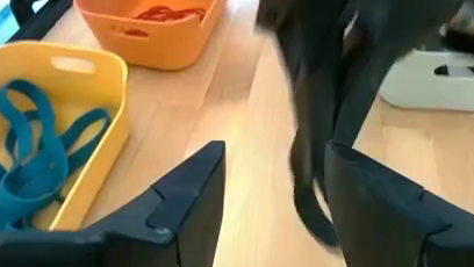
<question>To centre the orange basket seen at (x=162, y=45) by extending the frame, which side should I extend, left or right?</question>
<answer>Left</answer>
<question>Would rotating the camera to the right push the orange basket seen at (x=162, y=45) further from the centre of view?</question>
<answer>Yes</answer>
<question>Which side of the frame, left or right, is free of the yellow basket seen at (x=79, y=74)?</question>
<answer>Right</answer>
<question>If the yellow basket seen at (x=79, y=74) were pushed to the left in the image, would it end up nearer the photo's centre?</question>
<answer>No</answer>
